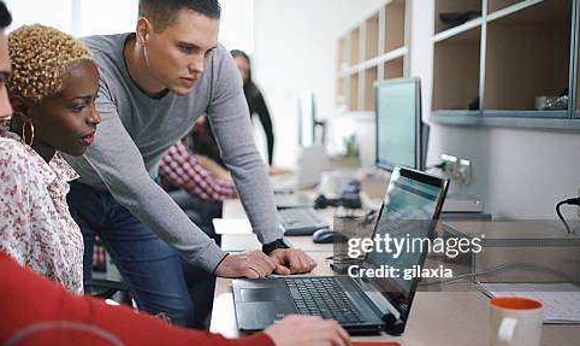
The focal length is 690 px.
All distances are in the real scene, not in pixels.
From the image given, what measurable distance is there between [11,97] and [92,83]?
0.52 feet

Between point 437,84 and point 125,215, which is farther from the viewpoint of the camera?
point 437,84

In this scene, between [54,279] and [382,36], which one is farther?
[382,36]

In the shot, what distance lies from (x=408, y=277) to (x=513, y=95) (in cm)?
117

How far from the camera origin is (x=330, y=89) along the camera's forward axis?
717 cm

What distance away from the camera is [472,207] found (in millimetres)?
2053

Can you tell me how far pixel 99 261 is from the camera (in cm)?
271

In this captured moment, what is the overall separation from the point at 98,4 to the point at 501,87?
5.22 metres

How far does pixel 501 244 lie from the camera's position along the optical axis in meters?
1.59

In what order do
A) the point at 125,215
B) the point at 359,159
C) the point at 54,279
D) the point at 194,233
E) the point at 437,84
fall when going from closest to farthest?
1. the point at 54,279
2. the point at 194,233
3. the point at 125,215
4. the point at 437,84
5. the point at 359,159

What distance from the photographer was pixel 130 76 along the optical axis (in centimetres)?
185

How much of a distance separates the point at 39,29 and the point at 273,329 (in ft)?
2.47

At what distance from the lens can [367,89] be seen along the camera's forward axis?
183 inches

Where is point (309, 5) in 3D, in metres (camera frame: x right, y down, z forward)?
(0.20, -1.72, 7.11)

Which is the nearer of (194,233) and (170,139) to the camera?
(194,233)

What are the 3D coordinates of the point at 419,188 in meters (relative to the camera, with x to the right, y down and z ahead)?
(0.25, 0.03, 1.34)

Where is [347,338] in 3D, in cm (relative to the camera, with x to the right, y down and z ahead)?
(8, 24, 101)

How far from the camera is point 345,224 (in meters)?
2.23

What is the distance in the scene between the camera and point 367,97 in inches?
183

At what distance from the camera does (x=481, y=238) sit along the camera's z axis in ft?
5.36

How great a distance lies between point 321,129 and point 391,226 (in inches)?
150

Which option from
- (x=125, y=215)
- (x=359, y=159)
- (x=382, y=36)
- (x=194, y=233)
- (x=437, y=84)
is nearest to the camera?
(x=194, y=233)

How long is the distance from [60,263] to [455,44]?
72.4 inches
